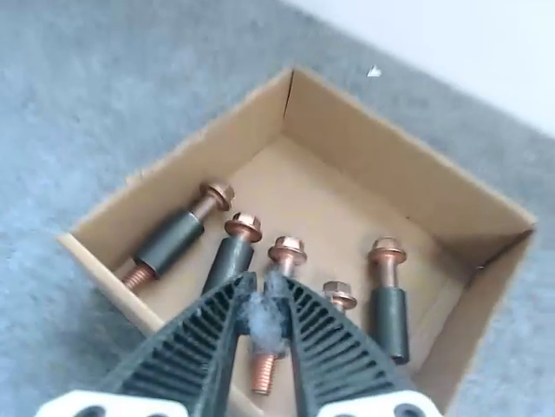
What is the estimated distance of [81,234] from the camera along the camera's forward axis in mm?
161

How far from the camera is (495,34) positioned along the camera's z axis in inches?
11.08

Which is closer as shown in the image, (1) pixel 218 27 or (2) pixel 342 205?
(2) pixel 342 205

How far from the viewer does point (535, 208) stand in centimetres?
26.5

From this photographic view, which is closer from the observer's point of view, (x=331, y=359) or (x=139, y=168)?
(x=331, y=359)

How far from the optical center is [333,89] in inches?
8.58

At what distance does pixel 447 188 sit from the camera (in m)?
0.21

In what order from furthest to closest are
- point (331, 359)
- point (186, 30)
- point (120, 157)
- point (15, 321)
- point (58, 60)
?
point (186, 30)
point (58, 60)
point (120, 157)
point (15, 321)
point (331, 359)

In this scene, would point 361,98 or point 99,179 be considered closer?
point 99,179

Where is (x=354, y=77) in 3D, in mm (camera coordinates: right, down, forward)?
(52, -104, 310)

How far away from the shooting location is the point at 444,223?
22.3 centimetres

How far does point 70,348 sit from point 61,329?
0.035 ft

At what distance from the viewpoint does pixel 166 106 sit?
26.5 centimetres

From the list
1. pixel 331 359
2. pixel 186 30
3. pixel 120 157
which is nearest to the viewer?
pixel 331 359

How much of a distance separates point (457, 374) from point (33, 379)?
178mm

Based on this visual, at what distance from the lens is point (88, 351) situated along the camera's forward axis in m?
0.18

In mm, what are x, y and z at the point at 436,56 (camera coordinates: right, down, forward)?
(119, -122, 315)

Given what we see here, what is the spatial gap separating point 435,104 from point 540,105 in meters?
0.08

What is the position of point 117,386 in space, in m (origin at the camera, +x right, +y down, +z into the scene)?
(-0.033, 0.035, 0.077)

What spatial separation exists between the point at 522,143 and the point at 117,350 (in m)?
0.30

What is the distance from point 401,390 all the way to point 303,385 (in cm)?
2.0

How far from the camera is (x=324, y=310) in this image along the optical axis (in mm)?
107
